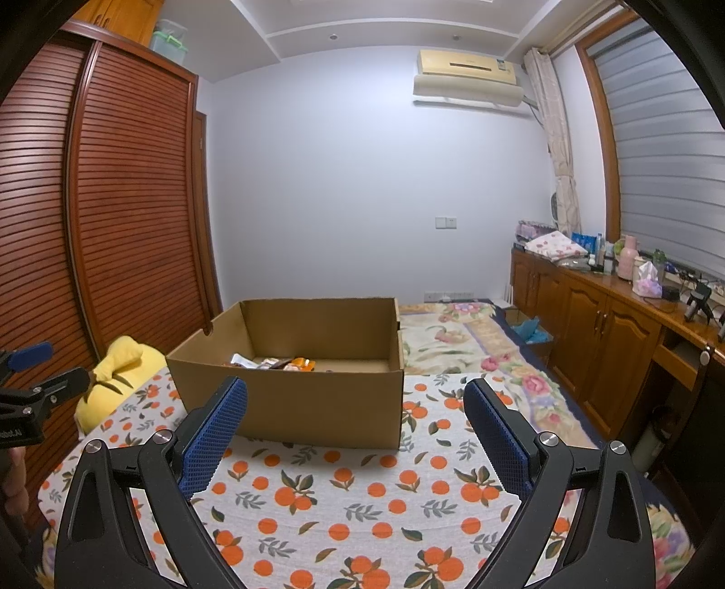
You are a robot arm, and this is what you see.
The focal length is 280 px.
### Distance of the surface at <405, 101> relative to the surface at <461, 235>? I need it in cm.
Somewhere around 116.7 centimeters.

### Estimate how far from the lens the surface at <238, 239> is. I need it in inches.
Estimated at 86.8 inches.

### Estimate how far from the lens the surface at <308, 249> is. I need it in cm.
218.4 centimeters from the camera.

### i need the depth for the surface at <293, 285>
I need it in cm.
Roughly 229.1 centimeters.

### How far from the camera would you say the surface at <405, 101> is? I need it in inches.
Estimated at 68.6 inches.

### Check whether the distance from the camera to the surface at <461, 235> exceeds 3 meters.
no

